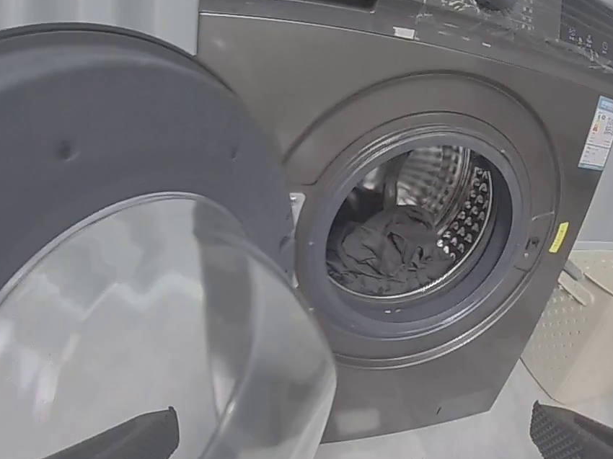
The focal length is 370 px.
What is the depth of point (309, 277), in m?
0.48
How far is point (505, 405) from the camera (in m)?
0.82
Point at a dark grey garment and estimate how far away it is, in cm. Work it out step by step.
Location: (387, 255)
Opposite edges: (369, 218), (402, 293)
Apparent size = sqrt((402 - 369)^2 + (293 - 218)^2) = 82 px
Physical size ≈ 14.9 cm
Depth = focal length * physical size / apparent size = 370 * 14.9 / 82 = 67.2 cm
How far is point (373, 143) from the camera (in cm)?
42.1
